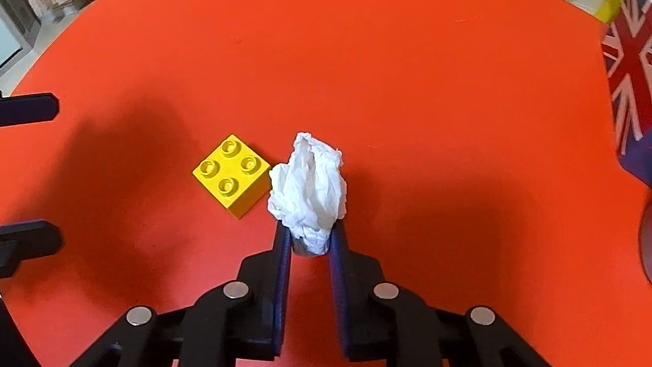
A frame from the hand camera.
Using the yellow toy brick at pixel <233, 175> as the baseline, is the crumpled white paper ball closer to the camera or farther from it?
Closer
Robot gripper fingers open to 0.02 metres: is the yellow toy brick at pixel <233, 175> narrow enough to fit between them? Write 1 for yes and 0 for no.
0
